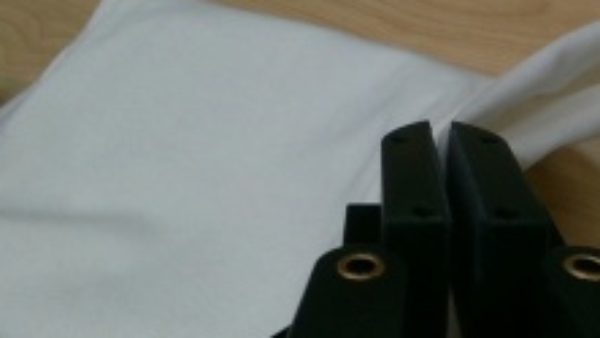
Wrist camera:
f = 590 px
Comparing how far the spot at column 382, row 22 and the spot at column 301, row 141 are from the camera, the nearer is the spot at column 301, row 141.
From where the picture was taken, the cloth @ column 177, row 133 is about 0.260 m away.
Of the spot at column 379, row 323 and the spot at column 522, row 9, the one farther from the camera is the spot at column 522, row 9.
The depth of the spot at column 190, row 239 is 0.229 m.
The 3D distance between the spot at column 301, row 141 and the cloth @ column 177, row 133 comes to 0.062 m.
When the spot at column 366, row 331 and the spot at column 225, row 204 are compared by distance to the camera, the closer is the spot at column 366, row 331.
